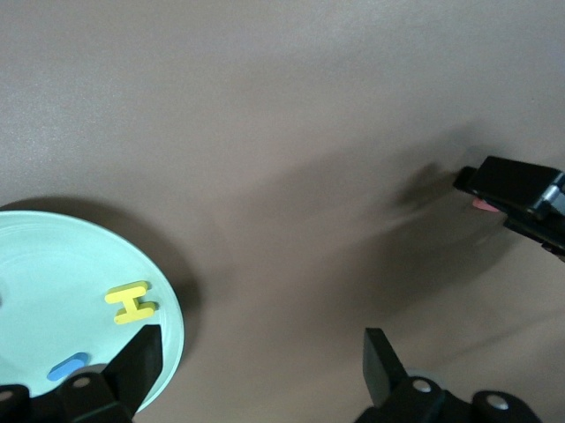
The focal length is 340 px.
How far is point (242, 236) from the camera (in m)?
0.282
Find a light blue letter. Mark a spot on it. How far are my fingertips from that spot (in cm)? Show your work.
Where the fingertips would meet: at (263, 344), depth ≈ 16.4 cm
Light blue letter: at (68, 365), depth ≈ 28.0 cm
Ahead = object depth - fingertip depth = 28.0 - 16.4 = 11.6 cm
Right of the fingertips ≈ -16.9 cm
Down from the fingertips ≈ 6.2 cm
Distance = sqrt(ahead^2 + right^2 + down^2) = sqrt(11.6^2 + (-16.9)^2 + 6.2^2) = 21.4 cm
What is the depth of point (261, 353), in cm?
32.3
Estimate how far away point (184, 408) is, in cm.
32.8
